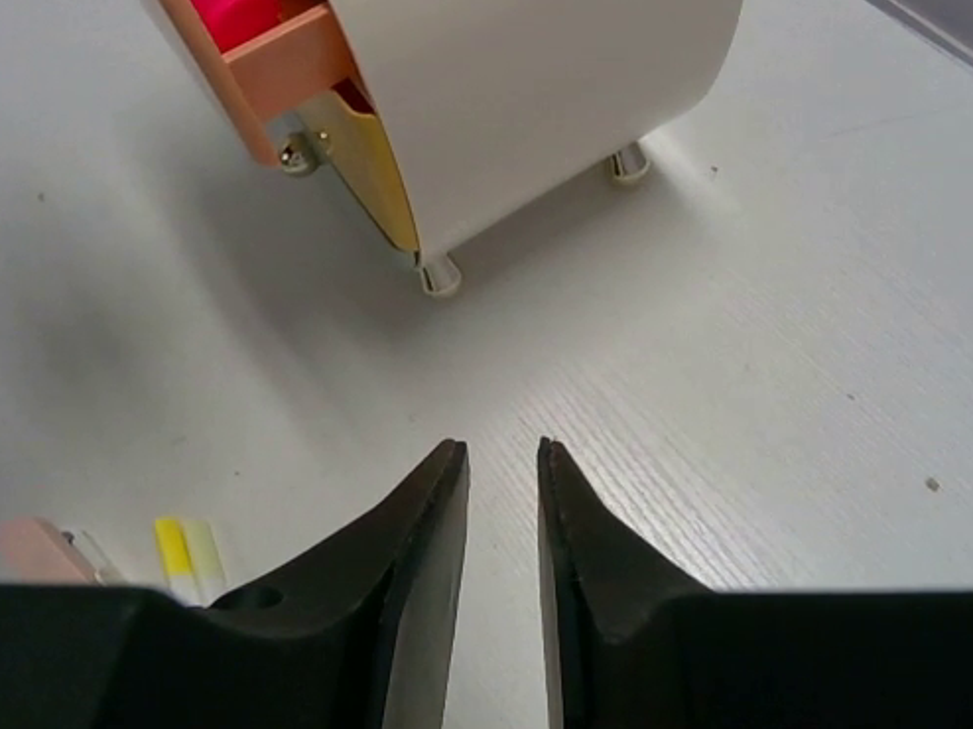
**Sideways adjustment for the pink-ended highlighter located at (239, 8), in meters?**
0.081 meters to the left.

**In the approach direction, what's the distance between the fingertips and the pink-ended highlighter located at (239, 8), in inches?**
Roughly 5.6 inches.

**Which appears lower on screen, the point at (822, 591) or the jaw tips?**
The point at (822, 591).

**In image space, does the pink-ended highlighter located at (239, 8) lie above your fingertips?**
Yes.

